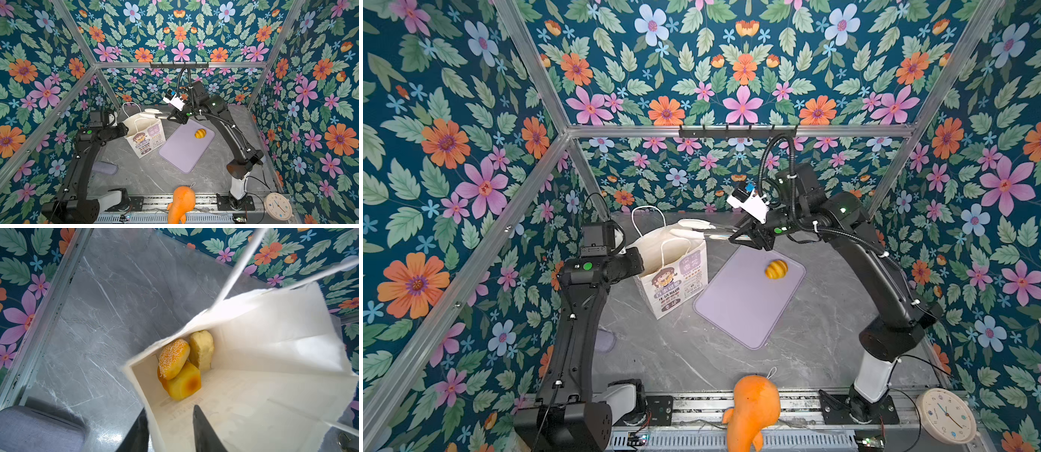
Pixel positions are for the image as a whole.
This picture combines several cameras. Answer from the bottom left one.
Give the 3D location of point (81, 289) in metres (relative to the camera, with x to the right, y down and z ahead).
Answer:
(-0.233, -0.126, 0.325)

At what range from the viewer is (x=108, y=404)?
0.297m

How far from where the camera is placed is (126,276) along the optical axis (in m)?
0.362

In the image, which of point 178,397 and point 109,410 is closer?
point 178,397

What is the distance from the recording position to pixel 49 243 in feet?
1.059

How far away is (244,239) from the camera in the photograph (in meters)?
0.409

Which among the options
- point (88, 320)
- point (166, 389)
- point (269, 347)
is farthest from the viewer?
point (88, 320)

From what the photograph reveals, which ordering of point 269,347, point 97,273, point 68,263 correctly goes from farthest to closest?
point 68,263 → point 97,273 → point 269,347

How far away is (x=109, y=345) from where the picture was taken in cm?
32.0

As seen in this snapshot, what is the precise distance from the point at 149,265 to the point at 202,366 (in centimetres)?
32.5

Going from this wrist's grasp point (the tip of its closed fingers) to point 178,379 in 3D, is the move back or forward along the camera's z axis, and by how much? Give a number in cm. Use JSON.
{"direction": "forward", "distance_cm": 16.1}

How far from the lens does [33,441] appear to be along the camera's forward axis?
0.225 m

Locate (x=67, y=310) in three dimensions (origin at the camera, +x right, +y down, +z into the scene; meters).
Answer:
(-0.257, -0.070, 0.307)

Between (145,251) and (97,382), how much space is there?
14.95 inches

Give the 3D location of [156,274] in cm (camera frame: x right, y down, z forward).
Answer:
(-4.8, -19.3, 38.9)

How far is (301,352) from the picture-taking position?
15.7cm

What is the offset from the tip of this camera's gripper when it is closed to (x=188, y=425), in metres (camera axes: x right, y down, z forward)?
(0.024, 0.058, 0.080)

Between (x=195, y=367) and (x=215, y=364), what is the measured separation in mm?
63

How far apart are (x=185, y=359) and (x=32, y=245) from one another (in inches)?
16.55

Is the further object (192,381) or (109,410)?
(109,410)

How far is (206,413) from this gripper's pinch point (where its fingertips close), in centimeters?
11.4

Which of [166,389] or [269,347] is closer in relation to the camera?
[269,347]

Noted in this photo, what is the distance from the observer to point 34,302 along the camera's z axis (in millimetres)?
321

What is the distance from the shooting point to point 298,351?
15.9 cm

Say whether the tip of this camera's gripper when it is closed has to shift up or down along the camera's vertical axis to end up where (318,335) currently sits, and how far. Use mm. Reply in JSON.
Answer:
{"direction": "up", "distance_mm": 57}

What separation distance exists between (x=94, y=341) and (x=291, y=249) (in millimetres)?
656

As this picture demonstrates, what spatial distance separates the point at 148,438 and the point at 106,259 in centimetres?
43.0
